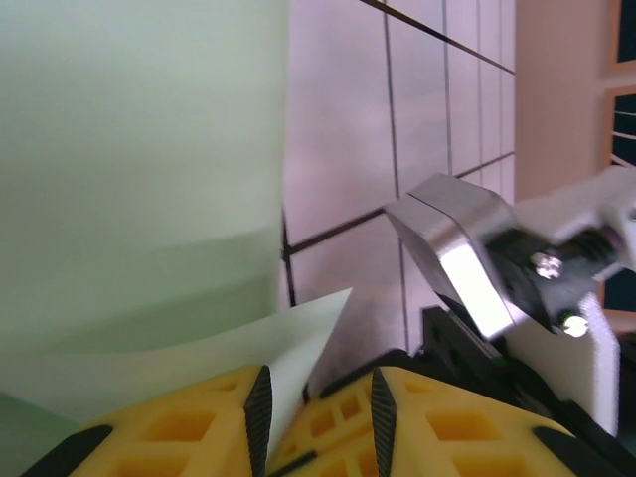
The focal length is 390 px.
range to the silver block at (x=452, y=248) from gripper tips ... 47 mm
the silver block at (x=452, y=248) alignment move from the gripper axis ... 33 mm to the right, 26 mm up
